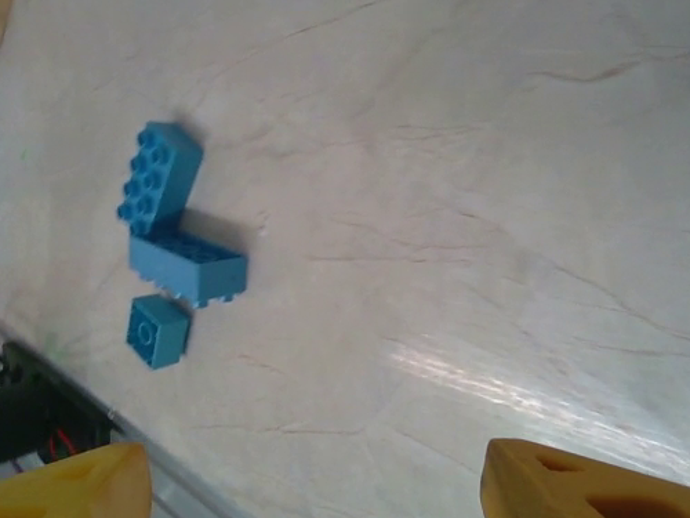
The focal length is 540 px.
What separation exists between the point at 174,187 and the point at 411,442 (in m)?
0.18

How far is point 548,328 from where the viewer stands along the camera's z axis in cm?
18.3

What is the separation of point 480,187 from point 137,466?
0.482ft

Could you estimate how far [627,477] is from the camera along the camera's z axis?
7.7cm

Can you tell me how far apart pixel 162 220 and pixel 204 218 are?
0.085ft

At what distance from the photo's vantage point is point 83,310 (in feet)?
1.32

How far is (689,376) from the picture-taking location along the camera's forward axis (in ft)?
0.53

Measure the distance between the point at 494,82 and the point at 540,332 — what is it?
0.09 meters

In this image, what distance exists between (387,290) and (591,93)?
101 millimetres

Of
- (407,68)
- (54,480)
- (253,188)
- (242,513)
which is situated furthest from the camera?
(242,513)

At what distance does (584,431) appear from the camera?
180mm

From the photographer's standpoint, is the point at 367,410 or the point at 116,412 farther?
the point at 116,412

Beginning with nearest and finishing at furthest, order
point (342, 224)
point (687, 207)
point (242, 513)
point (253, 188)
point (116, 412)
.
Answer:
1. point (687, 207)
2. point (342, 224)
3. point (253, 188)
4. point (242, 513)
5. point (116, 412)

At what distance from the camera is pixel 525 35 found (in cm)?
17.8

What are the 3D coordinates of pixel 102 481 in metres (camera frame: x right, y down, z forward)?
(-0.034, 0.031, 0.073)

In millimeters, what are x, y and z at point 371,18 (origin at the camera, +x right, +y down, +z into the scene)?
(10, -93, 213)

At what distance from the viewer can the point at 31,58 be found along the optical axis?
413mm

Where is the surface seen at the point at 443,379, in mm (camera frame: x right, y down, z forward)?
(38, 46, 211)

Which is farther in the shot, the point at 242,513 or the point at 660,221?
the point at 242,513

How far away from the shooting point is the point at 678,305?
0.16 metres

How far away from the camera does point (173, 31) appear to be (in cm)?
29.3

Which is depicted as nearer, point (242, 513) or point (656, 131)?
point (656, 131)

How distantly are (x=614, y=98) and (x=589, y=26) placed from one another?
23 mm
